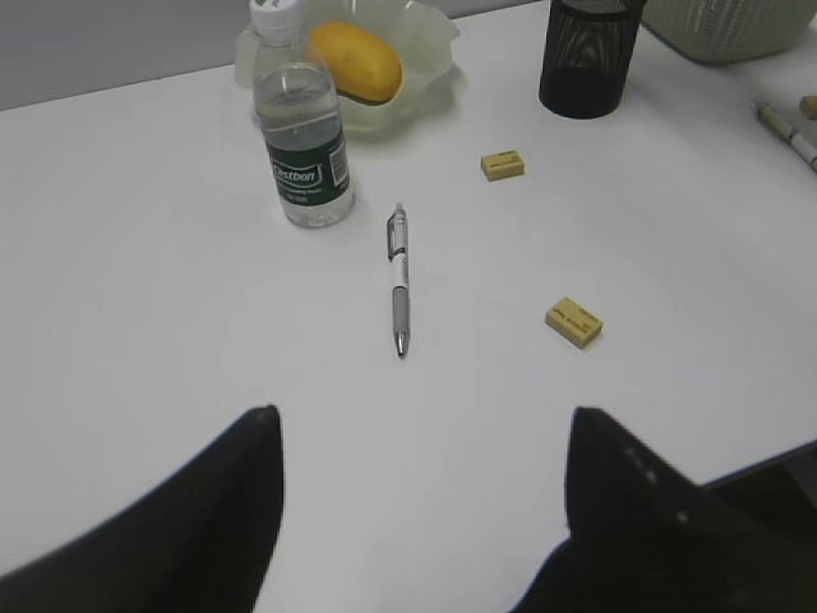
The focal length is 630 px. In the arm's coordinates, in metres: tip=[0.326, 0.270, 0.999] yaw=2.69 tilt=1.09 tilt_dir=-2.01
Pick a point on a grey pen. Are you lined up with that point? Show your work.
Grey pen: at (398, 277)
Spot straight below the gripper: below the picture
Error right in the picture ≈ -0.016 m
Error up in the picture ≈ 0.251 m
Picture right, in the arm's axes = (cos(yaw), sin(yaw)) = (cos(2.69), sin(2.69)) = (-0.900, 0.436)
Picture up, in the arm's axes = (-sin(yaw), cos(yaw)) = (-0.436, -0.900)
Move = error right * picture right + error up * picture up = -0.016 * (-0.900, 0.436) + 0.251 * (-0.436, -0.900) = (-0.095, -0.233) m
New position = tip + move = (0.326, 0.270) + (-0.095, -0.233) = (0.231, 0.037) m
Length of the move = sqrt((-0.095)^2 + (-0.233)^2) = 0.252 m
Lined up (within 0.02 m)? 0.252 >= 0.02, so no
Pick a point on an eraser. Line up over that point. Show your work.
Eraser: at (573, 321)
Spot straight below the gripper: below the picture
Error right in the picture ≈ 0.102 m
Error up in the picture ≈ 0.206 m
Picture right, in the arm's axes = (cos(yaw), sin(yaw)) = (cos(2.69), sin(2.69)) = (-0.900, 0.436)
Picture up, in the arm's axes = (-sin(yaw), cos(yaw)) = (-0.436, -0.900)
Move = error right * picture right + error up * picture up = 0.102 * (-0.900, 0.436) + 0.206 * (-0.436, -0.900) = (-0.182, -0.141) m
New position = tip + move = (0.326, 0.270) + (-0.182, -0.141) = (0.144, 0.129) m
Length of the move = sqrt((-0.182)^2 + (-0.141)^2) = 0.230 m
Lined up to begin with (within 0.02 m)? 0.230 >= 0.02, so no
